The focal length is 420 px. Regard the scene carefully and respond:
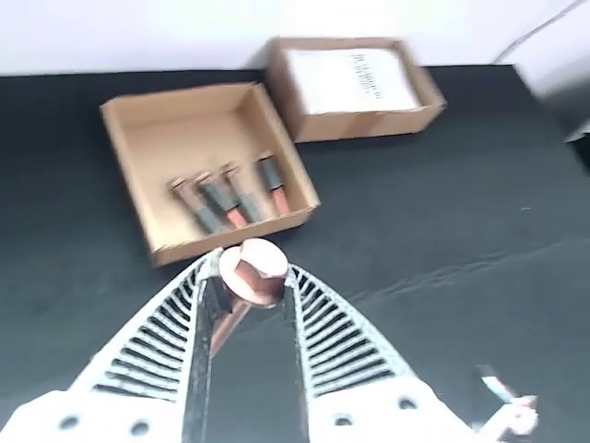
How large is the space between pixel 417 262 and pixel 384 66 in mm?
271

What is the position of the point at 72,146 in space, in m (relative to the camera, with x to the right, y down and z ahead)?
(-0.203, -0.066, 0.398)

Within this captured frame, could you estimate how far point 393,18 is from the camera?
0.555 metres

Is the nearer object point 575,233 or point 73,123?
point 73,123

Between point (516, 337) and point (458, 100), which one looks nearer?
point (516, 337)

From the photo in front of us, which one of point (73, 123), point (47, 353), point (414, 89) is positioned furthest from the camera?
point (414, 89)

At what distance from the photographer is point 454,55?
2.219 feet

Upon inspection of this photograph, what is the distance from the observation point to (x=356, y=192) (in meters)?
0.482

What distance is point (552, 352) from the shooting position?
1.542 feet

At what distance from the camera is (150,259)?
37.3 centimetres

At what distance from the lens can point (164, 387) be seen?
0.083m

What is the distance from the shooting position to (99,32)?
42.7 cm

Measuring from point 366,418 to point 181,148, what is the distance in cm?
39.8

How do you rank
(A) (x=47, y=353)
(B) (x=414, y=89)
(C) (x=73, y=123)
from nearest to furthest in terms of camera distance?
1. (A) (x=47, y=353)
2. (C) (x=73, y=123)
3. (B) (x=414, y=89)

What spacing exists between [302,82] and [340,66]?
72mm

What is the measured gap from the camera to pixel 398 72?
0.571 meters

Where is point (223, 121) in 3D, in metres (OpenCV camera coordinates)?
(-0.072, -0.107, 0.475)

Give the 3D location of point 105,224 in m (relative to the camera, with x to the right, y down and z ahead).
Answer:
(-0.161, 0.008, 0.373)

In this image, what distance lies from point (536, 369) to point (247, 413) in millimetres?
320

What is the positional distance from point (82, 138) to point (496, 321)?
47.1 centimetres

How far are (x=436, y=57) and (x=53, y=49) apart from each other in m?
0.537

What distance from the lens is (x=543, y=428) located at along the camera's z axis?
0.420m

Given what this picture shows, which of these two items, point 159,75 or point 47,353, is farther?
point 159,75
